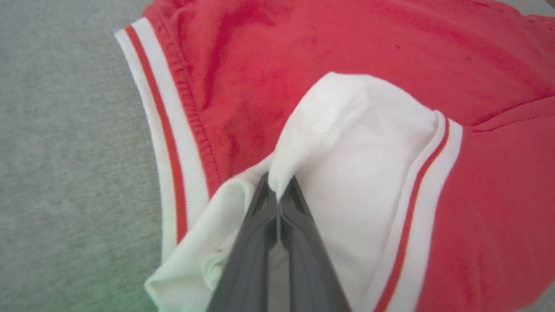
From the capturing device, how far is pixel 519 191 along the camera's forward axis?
0.130 meters

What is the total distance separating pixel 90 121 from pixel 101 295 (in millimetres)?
69

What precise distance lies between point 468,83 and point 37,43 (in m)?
0.272

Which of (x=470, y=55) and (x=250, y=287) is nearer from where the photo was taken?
(x=250, y=287)

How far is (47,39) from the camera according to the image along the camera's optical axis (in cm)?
12.0

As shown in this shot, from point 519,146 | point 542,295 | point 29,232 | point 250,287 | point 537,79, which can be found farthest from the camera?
point 537,79

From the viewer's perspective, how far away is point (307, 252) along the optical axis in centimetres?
6.6

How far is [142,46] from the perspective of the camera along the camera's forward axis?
12.1 cm

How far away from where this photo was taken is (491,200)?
0.124m

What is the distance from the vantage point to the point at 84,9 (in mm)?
134

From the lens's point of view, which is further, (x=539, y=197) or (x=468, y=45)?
(x=468, y=45)

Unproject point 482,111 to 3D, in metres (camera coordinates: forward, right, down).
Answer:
(0.156, 0.144, -0.031)

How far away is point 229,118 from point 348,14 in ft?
0.435

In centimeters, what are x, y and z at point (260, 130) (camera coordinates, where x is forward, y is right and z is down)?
(11.5, -0.9, -1.2)

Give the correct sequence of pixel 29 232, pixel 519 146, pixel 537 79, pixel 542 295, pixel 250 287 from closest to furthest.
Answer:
1. pixel 250 287
2. pixel 29 232
3. pixel 542 295
4. pixel 519 146
5. pixel 537 79

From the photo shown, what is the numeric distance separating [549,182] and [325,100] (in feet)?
0.516

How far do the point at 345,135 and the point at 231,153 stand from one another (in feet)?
0.188

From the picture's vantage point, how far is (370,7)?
0.179m

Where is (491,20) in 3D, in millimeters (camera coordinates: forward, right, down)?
(210, 212, -134)

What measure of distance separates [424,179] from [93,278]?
145 mm

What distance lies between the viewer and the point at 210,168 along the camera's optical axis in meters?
0.102

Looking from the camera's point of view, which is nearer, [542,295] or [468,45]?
[542,295]

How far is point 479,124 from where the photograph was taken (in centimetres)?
15.1
